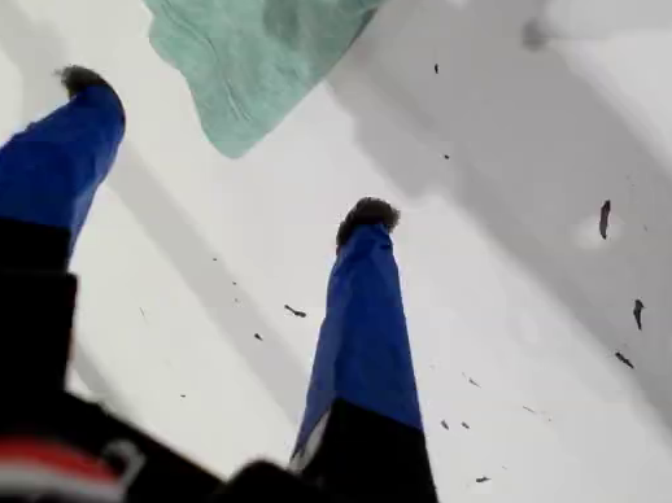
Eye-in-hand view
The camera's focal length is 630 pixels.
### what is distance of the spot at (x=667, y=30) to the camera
6.0 in.

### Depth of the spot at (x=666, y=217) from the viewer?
6.8 in.

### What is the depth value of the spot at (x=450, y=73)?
7.3 in.

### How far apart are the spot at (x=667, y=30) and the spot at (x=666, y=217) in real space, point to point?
1.9 in.

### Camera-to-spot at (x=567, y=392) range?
8.5 in.

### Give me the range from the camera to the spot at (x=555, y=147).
7.1 in.

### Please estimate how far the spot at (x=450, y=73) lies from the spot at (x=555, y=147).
1.4 in.

